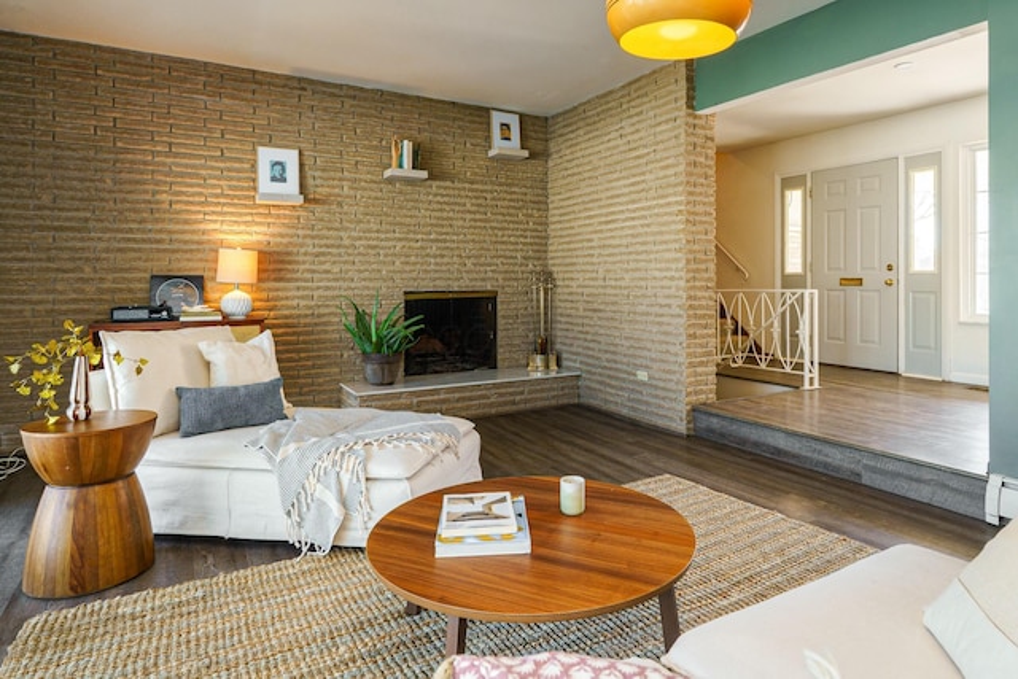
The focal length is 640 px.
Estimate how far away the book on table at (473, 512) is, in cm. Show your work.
Endpoints: (438, 518), (516, 514)
Real size ≈ 22.9 cm
Size in the image = √((516 − 438)² + (518 − 514)²) = 78 px
Distance = focal length × real size ÷ size in the image = 640 × 22.9 ÷ 78 = 187.9 cm
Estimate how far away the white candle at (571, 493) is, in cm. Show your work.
Endpoints: (572, 475), (572, 516)
Real size ≈ 12.9 cm
Size in the image = 516 − 475 = 41 px
Distance = focal length × real size ÷ size in the image = 640 × 12.9 ÷ 41 = 201.4 cm
